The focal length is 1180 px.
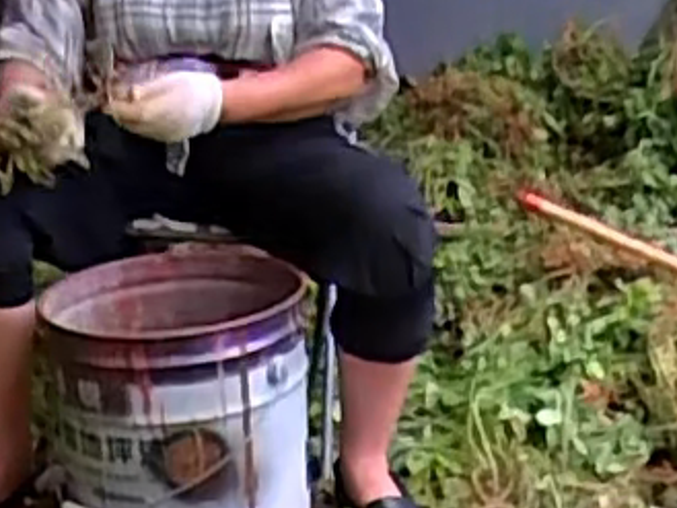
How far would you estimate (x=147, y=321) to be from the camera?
1.45 metres

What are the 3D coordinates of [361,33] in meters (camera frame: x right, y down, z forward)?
(0.029, -0.281, 1.500)

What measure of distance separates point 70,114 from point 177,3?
11.70 inches

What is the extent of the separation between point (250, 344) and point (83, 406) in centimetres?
18.1

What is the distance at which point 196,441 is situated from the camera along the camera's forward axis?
1209 mm

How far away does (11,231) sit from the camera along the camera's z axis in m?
1.37

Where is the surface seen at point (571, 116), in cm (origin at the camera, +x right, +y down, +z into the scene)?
(49.3, -29.2, 247.2)

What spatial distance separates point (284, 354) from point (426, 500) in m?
0.39

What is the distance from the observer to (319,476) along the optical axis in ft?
5.35

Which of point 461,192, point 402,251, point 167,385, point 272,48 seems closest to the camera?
point 167,385

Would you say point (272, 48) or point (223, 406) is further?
point (272, 48)

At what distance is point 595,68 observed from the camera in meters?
2.50

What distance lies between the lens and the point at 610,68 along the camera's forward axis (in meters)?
2.47

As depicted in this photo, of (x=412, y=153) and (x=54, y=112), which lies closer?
(x=54, y=112)

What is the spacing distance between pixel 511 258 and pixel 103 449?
1.00m

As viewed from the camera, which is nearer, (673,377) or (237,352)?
(237,352)

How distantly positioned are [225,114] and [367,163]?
175 mm

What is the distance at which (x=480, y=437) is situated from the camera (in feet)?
5.14

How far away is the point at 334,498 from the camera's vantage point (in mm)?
1518

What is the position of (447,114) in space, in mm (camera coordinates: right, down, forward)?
(229, -294, 2461)

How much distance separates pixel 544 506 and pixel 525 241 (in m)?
0.75

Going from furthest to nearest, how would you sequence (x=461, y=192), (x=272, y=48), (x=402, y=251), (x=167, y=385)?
(x=461, y=192) > (x=272, y=48) > (x=402, y=251) > (x=167, y=385)

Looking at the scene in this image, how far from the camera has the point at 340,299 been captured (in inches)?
51.74
